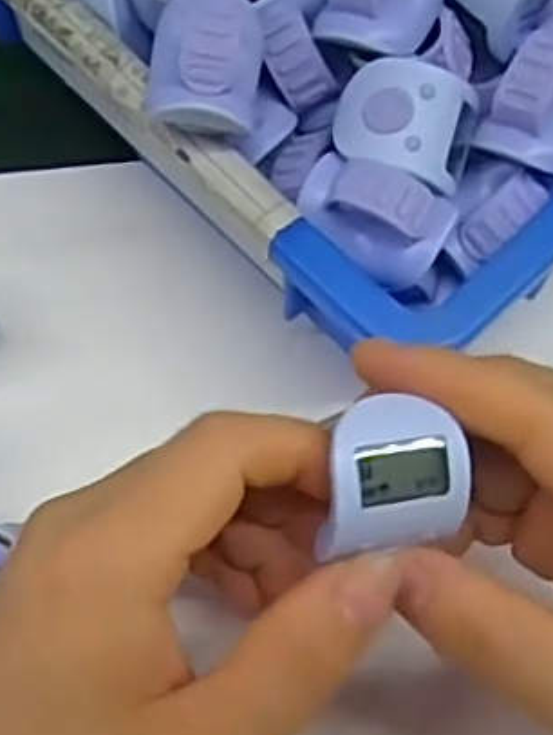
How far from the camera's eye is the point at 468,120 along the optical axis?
29.3cm

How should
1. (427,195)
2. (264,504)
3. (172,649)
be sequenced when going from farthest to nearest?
(427,195), (264,504), (172,649)

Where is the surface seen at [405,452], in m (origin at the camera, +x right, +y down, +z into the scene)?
(0.027, 0.018, 0.215)

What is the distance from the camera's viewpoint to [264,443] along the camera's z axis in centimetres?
21.2

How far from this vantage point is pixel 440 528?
22.1cm

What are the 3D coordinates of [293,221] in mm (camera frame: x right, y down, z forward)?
(4, -39, 271)

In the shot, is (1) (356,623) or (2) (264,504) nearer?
(1) (356,623)

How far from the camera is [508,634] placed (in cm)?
20.9

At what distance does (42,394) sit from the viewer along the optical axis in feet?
1.058

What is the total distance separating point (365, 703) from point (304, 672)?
0.091m

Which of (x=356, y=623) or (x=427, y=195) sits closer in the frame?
(x=356, y=623)

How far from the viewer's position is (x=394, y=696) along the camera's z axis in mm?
287

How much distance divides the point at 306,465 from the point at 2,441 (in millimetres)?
135

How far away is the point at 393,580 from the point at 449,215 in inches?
4.35

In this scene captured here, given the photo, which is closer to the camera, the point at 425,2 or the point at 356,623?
the point at 356,623

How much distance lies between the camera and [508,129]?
0.939 ft

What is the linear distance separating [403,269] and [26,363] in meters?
0.126

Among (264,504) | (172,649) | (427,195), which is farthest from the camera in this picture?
(427,195)

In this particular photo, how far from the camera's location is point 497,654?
20.9 cm

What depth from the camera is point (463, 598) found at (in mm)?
212

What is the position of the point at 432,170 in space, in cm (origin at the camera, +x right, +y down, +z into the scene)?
(4.2, -5.4, 28.4)

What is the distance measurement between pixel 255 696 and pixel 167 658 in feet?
0.065
